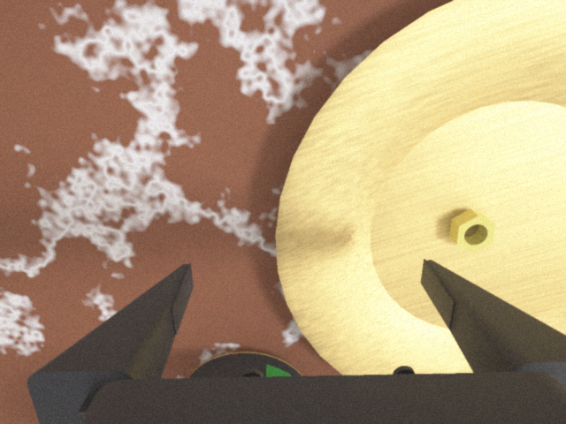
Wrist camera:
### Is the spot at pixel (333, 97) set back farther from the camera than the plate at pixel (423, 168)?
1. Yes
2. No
2.

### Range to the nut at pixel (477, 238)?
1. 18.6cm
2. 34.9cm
1.

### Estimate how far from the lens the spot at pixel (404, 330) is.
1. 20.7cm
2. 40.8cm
1.

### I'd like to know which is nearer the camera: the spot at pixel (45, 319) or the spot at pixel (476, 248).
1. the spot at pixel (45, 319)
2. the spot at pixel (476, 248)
2.

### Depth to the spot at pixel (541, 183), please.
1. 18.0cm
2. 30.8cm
1.

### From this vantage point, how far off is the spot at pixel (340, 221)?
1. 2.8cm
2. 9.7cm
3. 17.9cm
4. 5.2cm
3.

